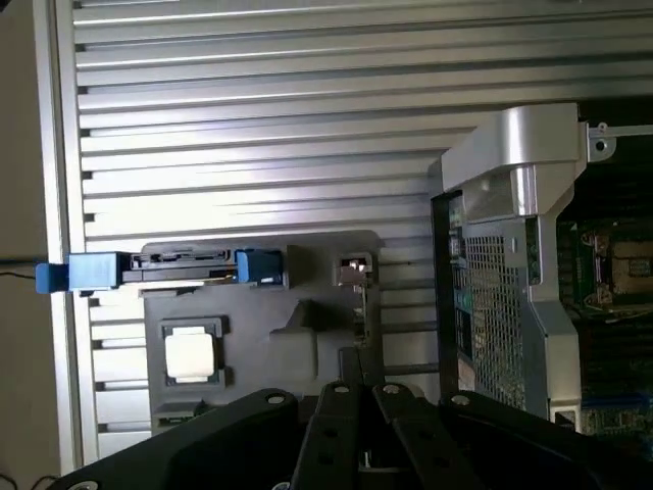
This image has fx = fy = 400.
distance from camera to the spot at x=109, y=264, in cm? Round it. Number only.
21
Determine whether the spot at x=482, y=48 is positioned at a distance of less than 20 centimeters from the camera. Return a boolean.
False
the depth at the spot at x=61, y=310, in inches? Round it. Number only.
15
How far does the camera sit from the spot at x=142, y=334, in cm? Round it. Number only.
37
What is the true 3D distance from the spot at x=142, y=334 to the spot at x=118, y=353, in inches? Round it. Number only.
1
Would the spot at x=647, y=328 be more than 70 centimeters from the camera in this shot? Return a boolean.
False
